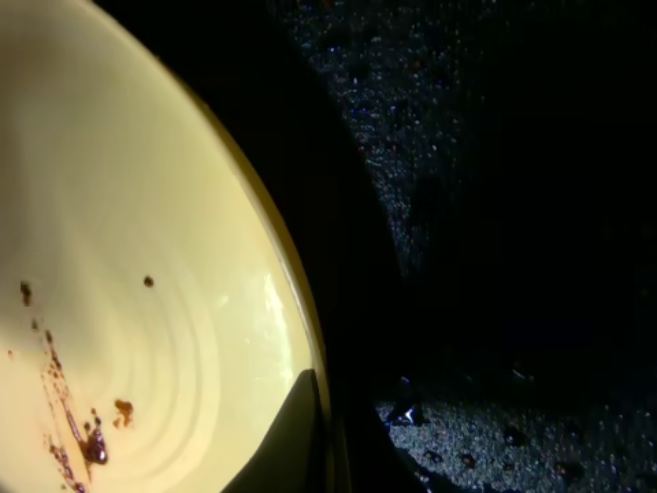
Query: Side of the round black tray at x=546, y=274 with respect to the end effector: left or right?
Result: Going by the photo, right.
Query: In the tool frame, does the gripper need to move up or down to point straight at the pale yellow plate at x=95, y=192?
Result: It's up in the gripper's frame.
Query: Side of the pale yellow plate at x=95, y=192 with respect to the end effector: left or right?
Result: Going by the photo, left.
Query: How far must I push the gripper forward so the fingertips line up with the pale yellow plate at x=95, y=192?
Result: The pale yellow plate at x=95, y=192: 0.029 metres.
